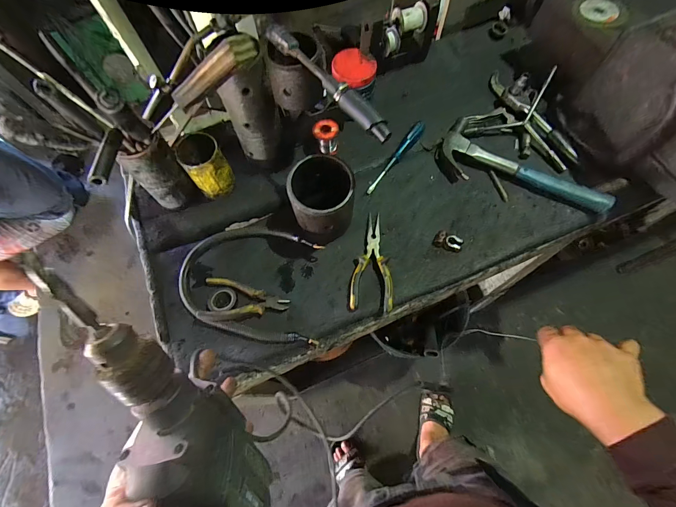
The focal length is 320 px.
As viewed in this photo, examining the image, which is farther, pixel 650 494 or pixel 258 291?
pixel 258 291

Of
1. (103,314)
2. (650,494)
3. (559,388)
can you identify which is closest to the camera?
(650,494)

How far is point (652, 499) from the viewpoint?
0.956ft

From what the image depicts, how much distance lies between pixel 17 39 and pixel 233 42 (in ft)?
5.90

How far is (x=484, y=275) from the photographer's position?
0.60m

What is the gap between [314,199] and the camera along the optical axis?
59.7 cm

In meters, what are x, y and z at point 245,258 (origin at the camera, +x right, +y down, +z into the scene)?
(-0.177, 0.010, 0.600)

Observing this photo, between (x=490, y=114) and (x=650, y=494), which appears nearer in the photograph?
(x=650, y=494)

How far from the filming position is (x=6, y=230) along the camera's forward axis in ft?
4.02

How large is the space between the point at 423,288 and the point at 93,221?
155.1cm

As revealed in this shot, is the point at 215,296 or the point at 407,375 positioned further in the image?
the point at 407,375

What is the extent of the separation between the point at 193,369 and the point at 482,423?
3.789 ft

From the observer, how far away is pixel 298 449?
1108mm

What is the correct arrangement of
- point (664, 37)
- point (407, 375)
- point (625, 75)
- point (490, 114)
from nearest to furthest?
1. point (664, 37)
2. point (625, 75)
3. point (490, 114)
4. point (407, 375)

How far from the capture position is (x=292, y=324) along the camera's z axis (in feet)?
1.83

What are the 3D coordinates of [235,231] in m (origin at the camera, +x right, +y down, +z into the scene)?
(-0.200, -0.043, 0.616)

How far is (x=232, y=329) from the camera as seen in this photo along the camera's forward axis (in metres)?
0.55

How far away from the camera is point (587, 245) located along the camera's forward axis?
1128mm

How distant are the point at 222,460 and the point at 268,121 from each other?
51.0 centimetres

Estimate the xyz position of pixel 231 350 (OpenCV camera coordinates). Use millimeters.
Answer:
(-183, 166, 541)

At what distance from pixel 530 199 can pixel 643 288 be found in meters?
1.24

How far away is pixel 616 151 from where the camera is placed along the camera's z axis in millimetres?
585

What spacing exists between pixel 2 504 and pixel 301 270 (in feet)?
5.22
